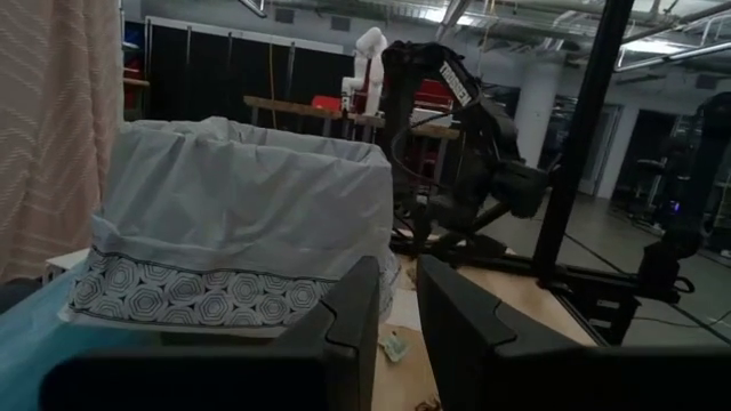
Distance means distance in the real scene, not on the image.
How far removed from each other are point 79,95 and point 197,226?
125.2 cm

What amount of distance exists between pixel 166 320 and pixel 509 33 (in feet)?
18.862

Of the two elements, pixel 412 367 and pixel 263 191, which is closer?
pixel 263 191

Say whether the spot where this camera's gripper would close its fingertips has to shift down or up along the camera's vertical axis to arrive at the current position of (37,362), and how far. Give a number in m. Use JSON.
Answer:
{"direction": "down", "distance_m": 0.082}

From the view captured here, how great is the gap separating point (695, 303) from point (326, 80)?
4.033 metres

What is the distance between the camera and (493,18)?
4.821m

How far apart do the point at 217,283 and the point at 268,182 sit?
0.074 m

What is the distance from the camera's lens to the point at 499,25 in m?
4.894

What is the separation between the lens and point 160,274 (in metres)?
0.230

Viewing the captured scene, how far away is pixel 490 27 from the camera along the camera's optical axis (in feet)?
16.182

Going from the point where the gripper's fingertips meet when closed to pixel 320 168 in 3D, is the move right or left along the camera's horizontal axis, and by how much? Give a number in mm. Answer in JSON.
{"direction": "left", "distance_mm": 43}

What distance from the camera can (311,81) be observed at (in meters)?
4.131

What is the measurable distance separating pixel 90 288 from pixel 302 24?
5236mm

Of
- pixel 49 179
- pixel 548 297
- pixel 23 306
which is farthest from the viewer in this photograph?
pixel 49 179

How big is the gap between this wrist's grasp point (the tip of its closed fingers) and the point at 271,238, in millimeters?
159

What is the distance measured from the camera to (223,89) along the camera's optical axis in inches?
168.16

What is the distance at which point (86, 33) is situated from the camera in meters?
1.122

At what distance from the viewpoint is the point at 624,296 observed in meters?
0.786

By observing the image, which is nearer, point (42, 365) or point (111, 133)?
point (42, 365)

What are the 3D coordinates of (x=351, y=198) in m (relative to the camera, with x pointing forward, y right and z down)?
(0.260, -0.012, -0.008)

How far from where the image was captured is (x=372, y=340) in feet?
0.252

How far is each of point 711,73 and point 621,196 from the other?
1.781 metres

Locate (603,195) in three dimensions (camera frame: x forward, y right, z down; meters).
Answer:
(5.090, 3.268, -0.184)

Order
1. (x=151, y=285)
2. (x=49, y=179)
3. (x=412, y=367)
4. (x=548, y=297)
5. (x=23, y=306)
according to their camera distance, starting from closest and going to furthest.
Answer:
1. (x=151, y=285)
2. (x=23, y=306)
3. (x=412, y=367)
4. (x=548, y=297)
5. (x=49, y=179)

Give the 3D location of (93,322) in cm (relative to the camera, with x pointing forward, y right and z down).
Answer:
(22.3, -16.8, 6.9)

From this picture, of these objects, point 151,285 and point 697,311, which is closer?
point 151,285

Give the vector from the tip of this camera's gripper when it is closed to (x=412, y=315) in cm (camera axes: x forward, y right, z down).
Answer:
(43.9, 5.6, 13.9)
